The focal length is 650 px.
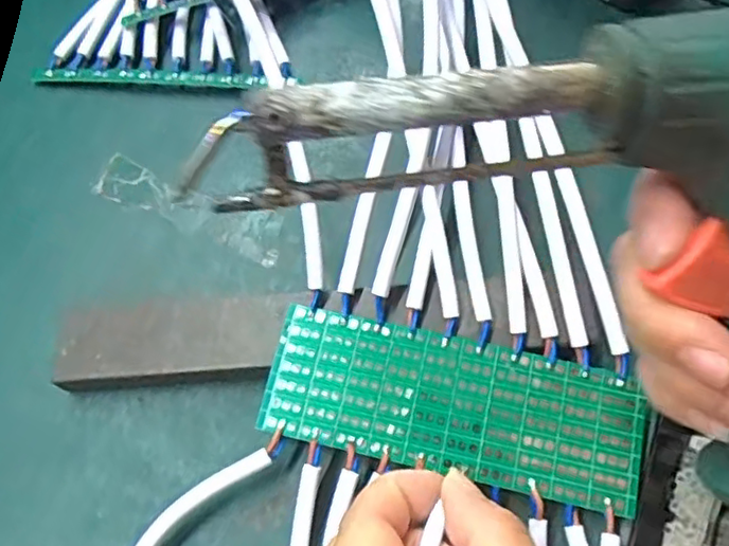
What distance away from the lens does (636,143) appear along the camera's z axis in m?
0.16

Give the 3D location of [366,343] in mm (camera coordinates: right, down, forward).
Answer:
(1, 26, 242)

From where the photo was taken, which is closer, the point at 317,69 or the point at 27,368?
the point at 27,368

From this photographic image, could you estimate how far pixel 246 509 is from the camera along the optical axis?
238 millimetres

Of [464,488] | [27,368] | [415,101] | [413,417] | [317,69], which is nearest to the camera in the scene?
[415,101]

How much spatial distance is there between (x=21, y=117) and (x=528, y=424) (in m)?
0.27

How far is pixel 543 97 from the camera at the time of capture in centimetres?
15.1

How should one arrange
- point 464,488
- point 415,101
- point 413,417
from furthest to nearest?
1. point 413,417
2. point 464,488
3. point 415,101

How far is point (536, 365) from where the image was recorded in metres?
0.24

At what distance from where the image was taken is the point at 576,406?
0.23 meters

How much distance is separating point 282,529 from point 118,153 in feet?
0.60

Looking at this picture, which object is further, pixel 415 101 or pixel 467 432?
pixel 467 432

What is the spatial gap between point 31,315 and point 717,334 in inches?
10.06

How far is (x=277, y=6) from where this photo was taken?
32.8 centimetres

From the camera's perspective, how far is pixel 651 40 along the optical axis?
148 millimetres

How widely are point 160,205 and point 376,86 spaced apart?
0.17 meters

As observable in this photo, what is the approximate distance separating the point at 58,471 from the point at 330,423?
0.11 m

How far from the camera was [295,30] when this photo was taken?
0.33m

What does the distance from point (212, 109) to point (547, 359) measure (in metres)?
0.19

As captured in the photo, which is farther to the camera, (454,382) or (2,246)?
(2,246)

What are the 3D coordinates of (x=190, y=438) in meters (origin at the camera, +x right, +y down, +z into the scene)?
(-0.067, 0.063, 0.250)

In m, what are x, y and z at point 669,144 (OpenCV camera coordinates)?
(0.072, -0.031, 0.155)

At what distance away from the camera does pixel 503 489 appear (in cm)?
22.5
